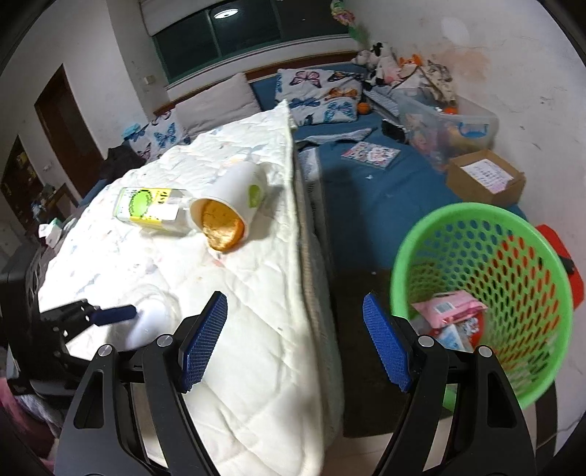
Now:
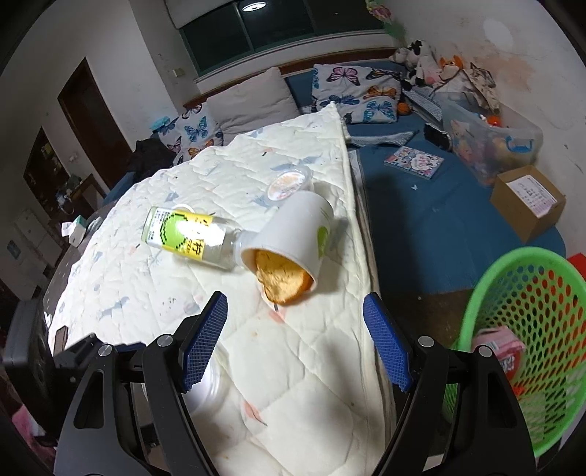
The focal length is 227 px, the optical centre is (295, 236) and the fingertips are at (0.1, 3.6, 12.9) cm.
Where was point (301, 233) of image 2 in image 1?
[234, 186]
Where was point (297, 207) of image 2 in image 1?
[234, 171]
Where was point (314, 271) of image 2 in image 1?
[246, 217]
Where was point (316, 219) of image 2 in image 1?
[249, 178]
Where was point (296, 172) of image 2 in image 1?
[242, 153]
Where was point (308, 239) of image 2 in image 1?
[239, 191]
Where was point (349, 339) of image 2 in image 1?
[276, 273]
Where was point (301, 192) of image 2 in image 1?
[241, 163]
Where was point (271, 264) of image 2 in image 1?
[216, 223]
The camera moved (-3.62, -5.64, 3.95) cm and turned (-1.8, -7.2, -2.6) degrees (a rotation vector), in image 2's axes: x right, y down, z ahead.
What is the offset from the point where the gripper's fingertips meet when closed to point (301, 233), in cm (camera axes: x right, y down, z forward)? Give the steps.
In image 1: (234, 186)
Lens distortion: small
Without the rotation = (234, 186) rotated by (1.8, 7.2, 2.6) degrees = (266, 178)
Parallax in y = 178 - 233 = -55 px
Pixels from centre = 178 - 236 = -58 px
Depth = (focal length * move down - pixels from centre * move ahead) / parallax = (227 * (-5.64) - (-58) * 3.95) / (-55) = (-1280.28 - (-229.1)) / (-55) = -1051.18 / (-55) = 19.1 cm
Right of the camera = (x - centre x) * depth / focal length = (301 - 295) * 19.1 / 227 = 0.5 cm
Down from the camera = (y - centre y) * depth / focal length = (233 - 236) * 19.1 / 227 = -0.3 cm
Offset = (right, down, depth) - fingertips = (0.5, -0.3, 19.1) - (0.1, 3.6, 12.9) = (0.4, -3.9, 6.2) cm
Between the fingers? no
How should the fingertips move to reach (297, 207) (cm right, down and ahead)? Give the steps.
In image 1: (234, 171)
Lens distortion: too large to triangulate
Estimated depth ≈ 20.8 cm
Right of the camera = (x - centre x) * depth / focal length = (297 - 295) * 20.8 / 227 = 0.2 cm
Down from the camera = (y - centre y) * depth / focal length = (207 - 236) * 20.8 / 227 = -2.7 cm
Offset = (right, down, depth) - fingertips = (0.2, -2.7, 20.8) - (0.1, 3.6, 12.9) = (0.1, -6.3, 7.9) cm
Between the fingers? no
